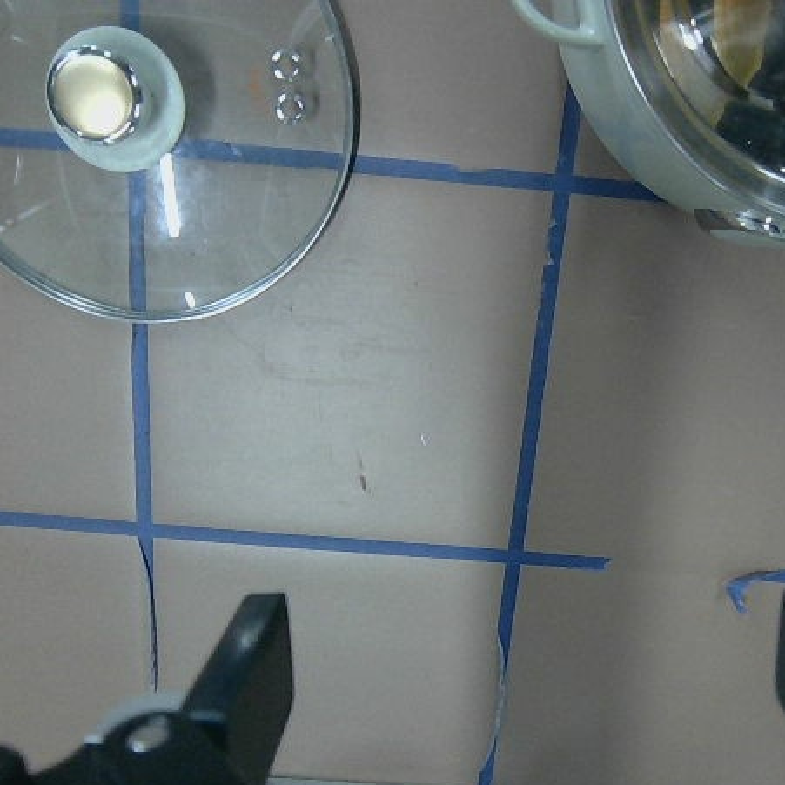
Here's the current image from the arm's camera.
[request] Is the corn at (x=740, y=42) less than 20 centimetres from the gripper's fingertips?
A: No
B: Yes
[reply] A
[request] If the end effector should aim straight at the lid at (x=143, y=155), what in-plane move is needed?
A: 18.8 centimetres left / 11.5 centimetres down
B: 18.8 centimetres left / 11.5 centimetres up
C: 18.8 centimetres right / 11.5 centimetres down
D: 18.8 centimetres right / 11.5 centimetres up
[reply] B
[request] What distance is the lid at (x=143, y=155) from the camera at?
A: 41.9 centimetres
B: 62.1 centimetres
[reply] A
